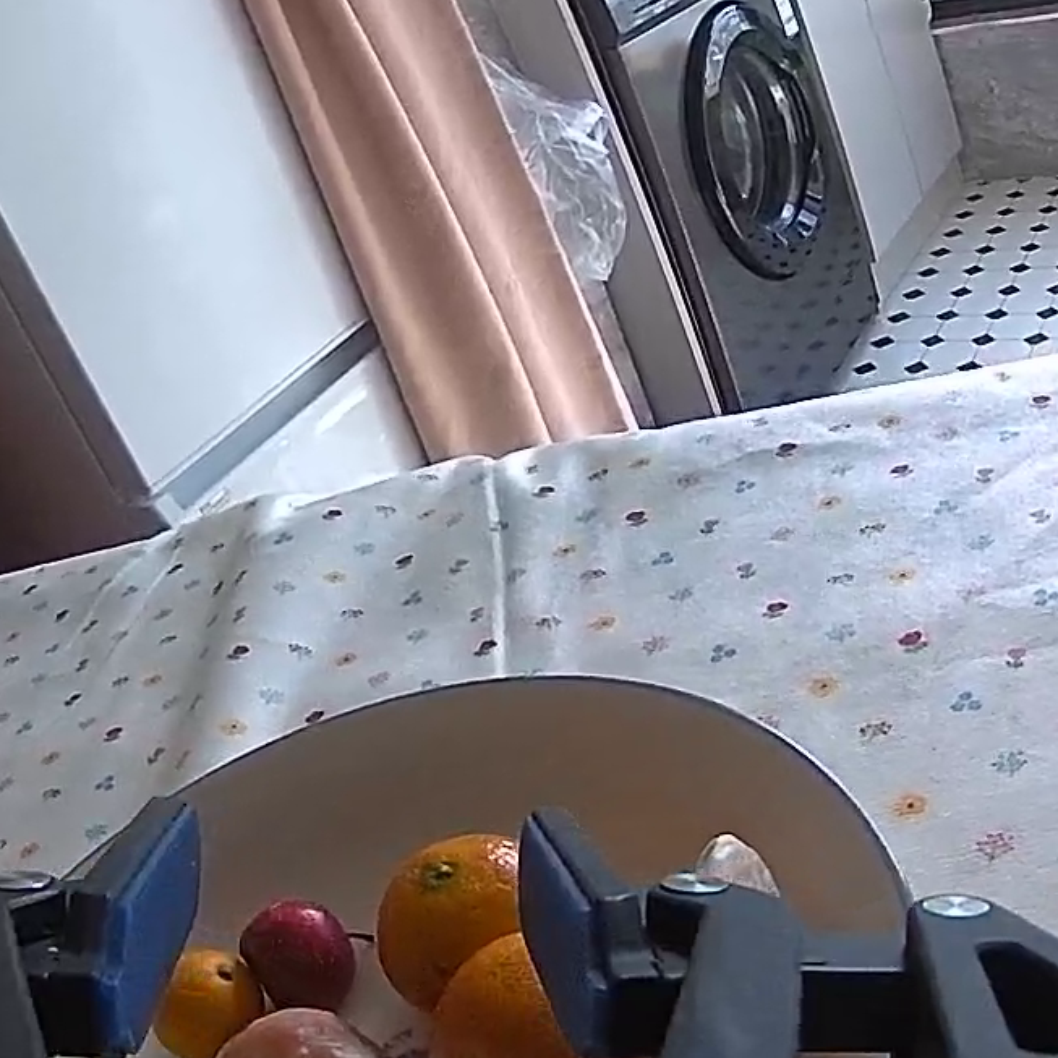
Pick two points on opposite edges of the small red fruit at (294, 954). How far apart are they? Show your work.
Real size ~ 2.6 cm
Edges: (238, 953), (356, 957)
Size in pixels = sqrt((356 - 238)**2 + (957 - 953)**2) = 118 px
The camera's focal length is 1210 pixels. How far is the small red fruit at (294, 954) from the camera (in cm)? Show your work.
Distance = focal length * real size / size in pixels = 1210 * 2.6 / 118 = 26.7 cm
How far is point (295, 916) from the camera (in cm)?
25.3
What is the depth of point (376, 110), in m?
1.154
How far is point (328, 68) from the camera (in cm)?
114.8
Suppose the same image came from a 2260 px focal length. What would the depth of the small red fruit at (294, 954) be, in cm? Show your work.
Distance = focal length * real size / size in pixels = 2260 * 2.6 / 118 = 49.8 cm
